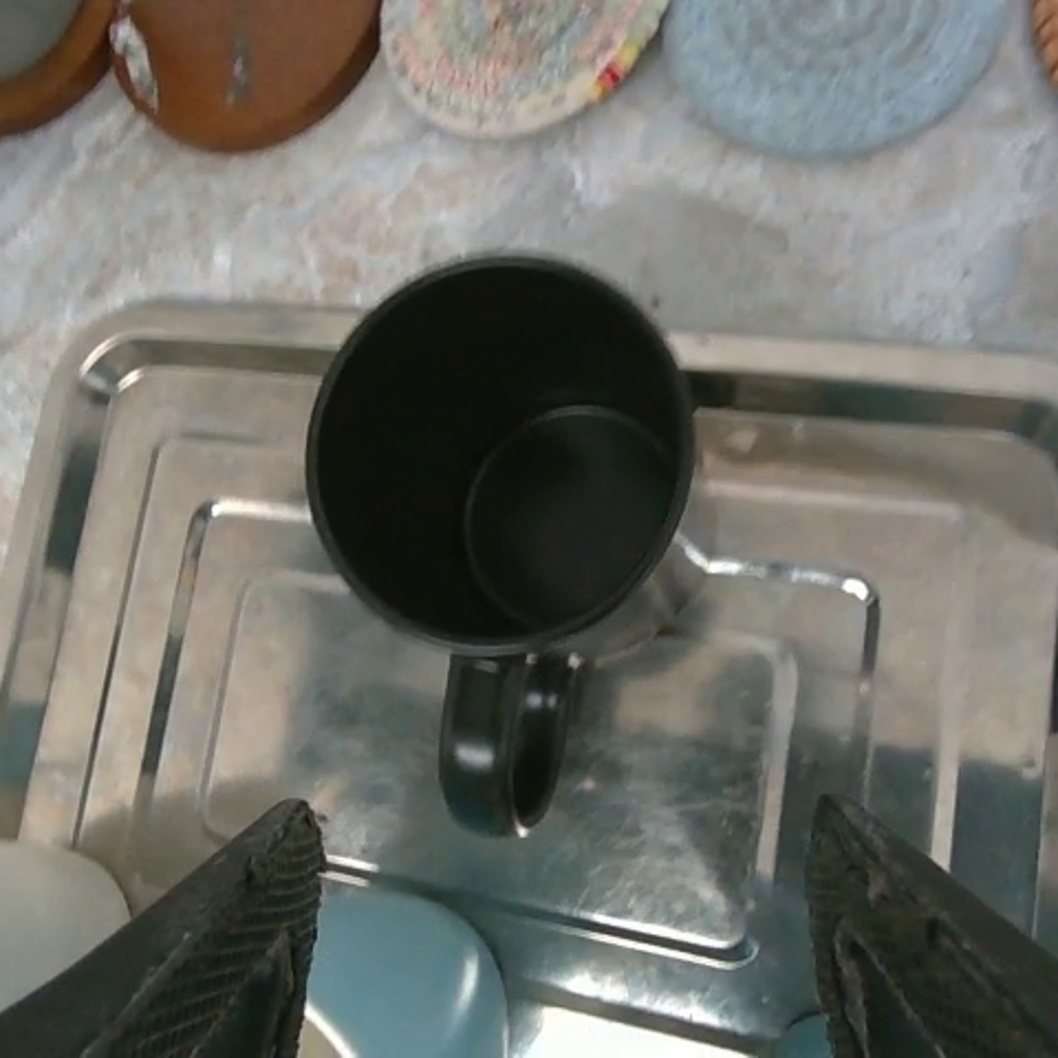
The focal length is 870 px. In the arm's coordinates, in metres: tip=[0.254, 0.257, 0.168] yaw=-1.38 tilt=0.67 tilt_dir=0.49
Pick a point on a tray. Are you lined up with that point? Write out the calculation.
Tray: pixel (946, 664)
Spot straight below the gripper: (689, 750)
Error right in the image ≈ 0.070 m
Error up in the image ≈ 0.023 m
Image right, in the arm's axes = (cos(yaw), sin(yaw)) = (cos(-1.38), sin(-1.38)) = (0.190, -0.982)
Image up, in the arm's axes = (-sin(yaw), cos(yaw)) = (0.982, 0.190)
Move = error right × image right + error up × image up = 0.070 × (0.190, -0.982) + 0.023 × (0.982, 0.190) = (0.036, -0.064) m
Target = tip + move = (0.254, 0.257) + (0.036, -0.064) = (0.290, 0.193) m
Length of the move = √(0.036² + (-0.064)²) = 0.073 m
Lined up (within 0.02 m)? 0.073 ≥ 0.02, so no
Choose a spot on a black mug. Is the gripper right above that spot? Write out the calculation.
Black mug: pixel (497, 452)
Spot straight below the gripper: (689, 750)
Error right in the image ≈ -0.056 m
Error up in the image ≈ 0.088 m
Image right, in the arm's axes = (cos(yaw), sin(yaw)) = (cos(-1.38), sin(-1.38)) = (0.190, -0.982)
Image up, in the arm's axes = (-sin(yaw), cos(yaw)) = (0.982, 0.190)
Move = error right × image right + error up × image up = -0.056 × (0.190, -0.982) + 0.088 × (0.982, 0.190) = (0.076, 0.072) m
Target = tip + move = (0.254, 0.257) + (0.076, 0.072) = (0.330, 0.329) m
Length of the move = √(0.076² + 0.072²) = 0.105 m
Lined up (within 0.02 m)? 0.105 ≥ 0.02, so no
